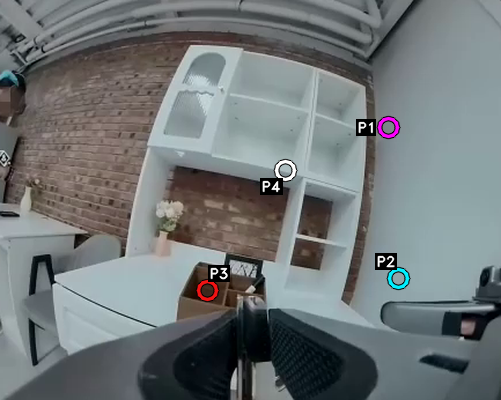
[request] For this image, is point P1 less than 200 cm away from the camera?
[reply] Yes.
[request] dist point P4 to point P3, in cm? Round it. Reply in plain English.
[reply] The distance from point P4 to point P3 is 55 cm.
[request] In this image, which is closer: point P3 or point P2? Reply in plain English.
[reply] For point P3 versus point P2, closer to the camera is point P3.
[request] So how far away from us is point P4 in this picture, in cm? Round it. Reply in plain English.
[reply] Relative to the camera, point P4 sits at a depth of 74 cm.
